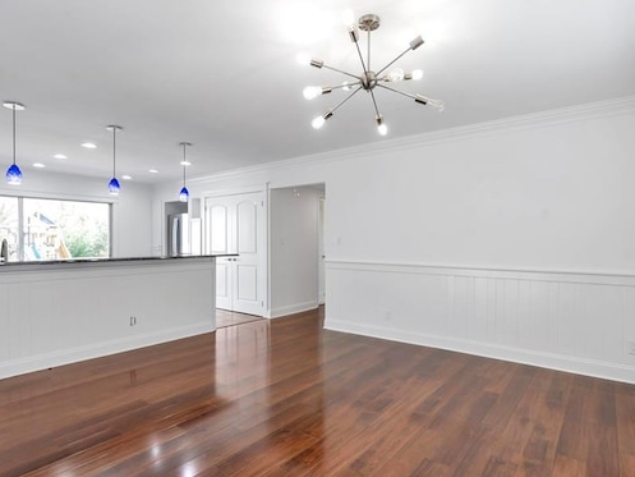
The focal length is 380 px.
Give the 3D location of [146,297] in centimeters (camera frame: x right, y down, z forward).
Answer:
(-210, 72, 465)

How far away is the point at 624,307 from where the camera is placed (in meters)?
3.55

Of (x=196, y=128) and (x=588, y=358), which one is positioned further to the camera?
(x=196, y=128)

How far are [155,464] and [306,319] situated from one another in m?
4.14

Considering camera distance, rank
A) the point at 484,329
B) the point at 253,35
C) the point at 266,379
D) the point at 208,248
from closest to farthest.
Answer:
the point at 253,35 < the point at 266,379 < the point at 484,329 < the point at 208,248

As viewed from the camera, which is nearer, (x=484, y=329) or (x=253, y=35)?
(x=253, y=35)

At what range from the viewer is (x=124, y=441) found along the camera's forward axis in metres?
2.41

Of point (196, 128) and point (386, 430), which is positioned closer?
point (386, 430)

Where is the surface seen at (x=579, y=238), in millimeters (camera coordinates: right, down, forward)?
(2555, 1, 3767)

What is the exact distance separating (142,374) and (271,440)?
6.03ft

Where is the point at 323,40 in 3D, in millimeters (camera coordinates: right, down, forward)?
(39, -1263, 2439)

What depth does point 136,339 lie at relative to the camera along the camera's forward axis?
4.52m

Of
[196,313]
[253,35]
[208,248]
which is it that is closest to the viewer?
[253,35]

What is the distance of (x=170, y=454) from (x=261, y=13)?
8.63 feet

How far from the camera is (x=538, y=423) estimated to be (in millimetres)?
2710

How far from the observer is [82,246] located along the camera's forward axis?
7.74m

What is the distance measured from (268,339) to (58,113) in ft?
11.4

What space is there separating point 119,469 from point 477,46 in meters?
3.37

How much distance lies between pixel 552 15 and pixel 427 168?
2.54 metres

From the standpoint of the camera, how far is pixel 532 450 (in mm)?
2374

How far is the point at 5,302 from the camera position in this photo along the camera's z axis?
356 cm

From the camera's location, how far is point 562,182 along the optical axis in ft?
12.6

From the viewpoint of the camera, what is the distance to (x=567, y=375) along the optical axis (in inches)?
144
